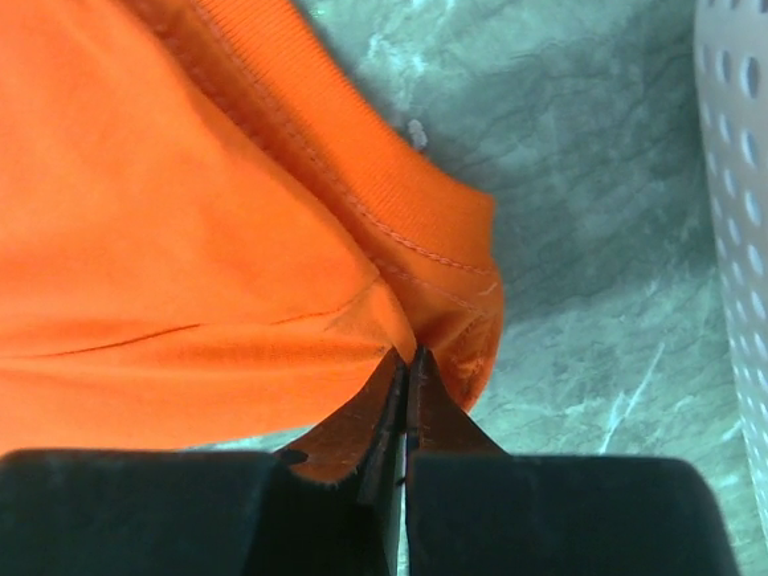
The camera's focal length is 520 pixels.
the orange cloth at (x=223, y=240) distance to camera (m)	0.128
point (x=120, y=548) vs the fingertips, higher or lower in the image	lower
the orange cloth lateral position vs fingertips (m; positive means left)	0.046
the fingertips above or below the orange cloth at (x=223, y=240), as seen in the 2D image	below
